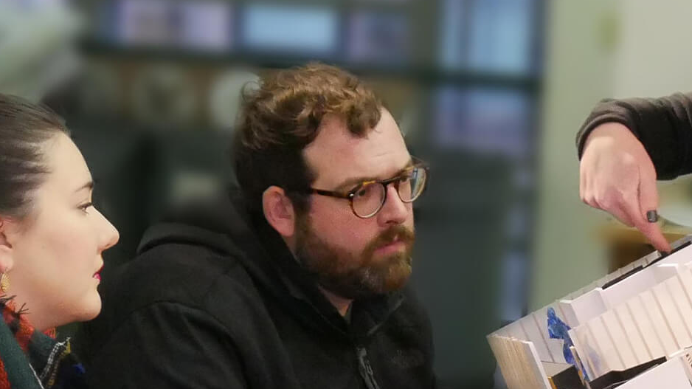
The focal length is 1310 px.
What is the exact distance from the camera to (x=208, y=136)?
278 centimetres

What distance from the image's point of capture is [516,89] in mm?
2631

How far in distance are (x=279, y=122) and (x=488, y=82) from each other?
115 centimetres

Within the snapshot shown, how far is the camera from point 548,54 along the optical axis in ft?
8.49

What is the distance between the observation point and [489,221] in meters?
2.67

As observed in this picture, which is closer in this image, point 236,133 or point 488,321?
point 236,133

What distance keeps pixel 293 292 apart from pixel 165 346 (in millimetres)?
182

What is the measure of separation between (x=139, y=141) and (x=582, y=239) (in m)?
0.96

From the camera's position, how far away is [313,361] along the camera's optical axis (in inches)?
61.9

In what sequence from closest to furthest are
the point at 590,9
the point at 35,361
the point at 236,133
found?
the point at 35,361 → the point at 236,133 → the point at 590,9

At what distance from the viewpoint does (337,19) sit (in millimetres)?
2719

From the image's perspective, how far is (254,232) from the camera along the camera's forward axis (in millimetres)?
1604

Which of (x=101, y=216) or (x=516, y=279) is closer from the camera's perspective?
(x=101, y=216)

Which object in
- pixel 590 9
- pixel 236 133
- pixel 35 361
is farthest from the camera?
pixel 590 9

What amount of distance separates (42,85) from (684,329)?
1.84 meters

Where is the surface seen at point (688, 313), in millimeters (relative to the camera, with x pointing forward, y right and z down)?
(1361, 362, 125)

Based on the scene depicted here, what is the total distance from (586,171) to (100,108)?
1530 mm

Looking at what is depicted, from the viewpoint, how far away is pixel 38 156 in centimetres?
134

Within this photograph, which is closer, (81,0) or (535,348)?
(535,348)

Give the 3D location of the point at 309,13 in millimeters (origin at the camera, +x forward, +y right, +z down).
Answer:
(2732, -75, -374)

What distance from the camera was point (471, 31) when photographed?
267cm

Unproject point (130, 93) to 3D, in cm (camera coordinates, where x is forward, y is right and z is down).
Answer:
(283, -46, -22)

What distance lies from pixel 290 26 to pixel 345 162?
1.23 meters
